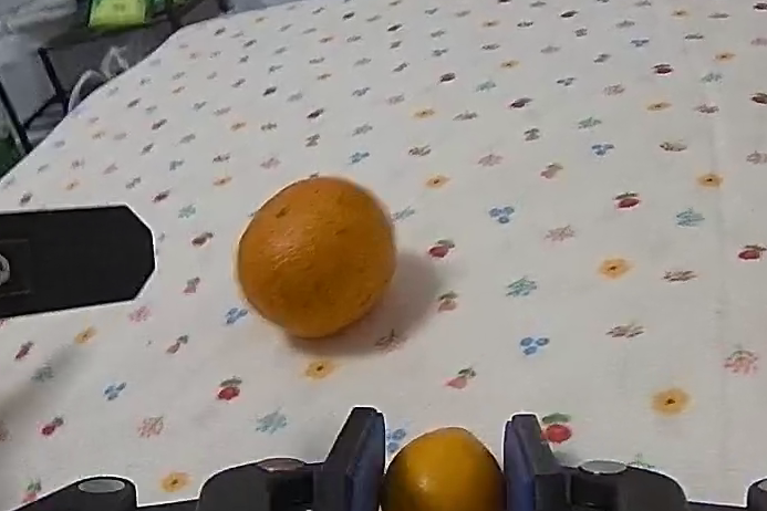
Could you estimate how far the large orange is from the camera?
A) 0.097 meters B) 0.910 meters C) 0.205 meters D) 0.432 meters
C
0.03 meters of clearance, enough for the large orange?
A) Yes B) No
B
